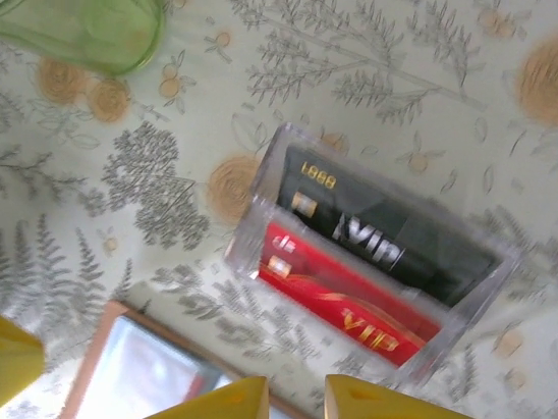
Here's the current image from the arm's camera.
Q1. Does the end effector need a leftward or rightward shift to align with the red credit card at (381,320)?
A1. Right for the red credit card at (381,320).

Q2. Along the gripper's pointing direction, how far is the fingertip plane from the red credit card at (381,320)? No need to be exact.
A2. The red credit card at (381,320) is 8 cm ahead.

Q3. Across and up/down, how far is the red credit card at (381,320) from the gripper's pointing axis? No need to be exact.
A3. The sideways and vertical offset from the gripper's axis to the red credit card at (381,320) is 4 cm right and 4 cm down.

